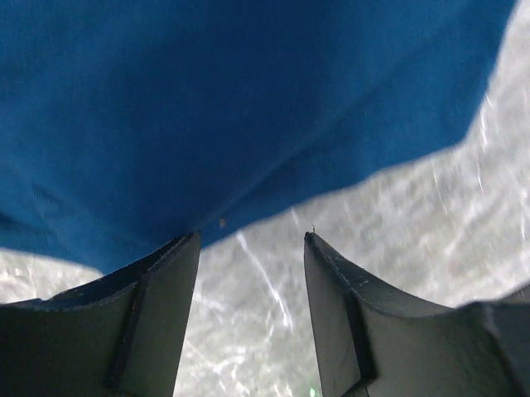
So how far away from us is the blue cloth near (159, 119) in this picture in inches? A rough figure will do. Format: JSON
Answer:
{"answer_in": 5}
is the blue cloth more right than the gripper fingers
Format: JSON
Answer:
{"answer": false}
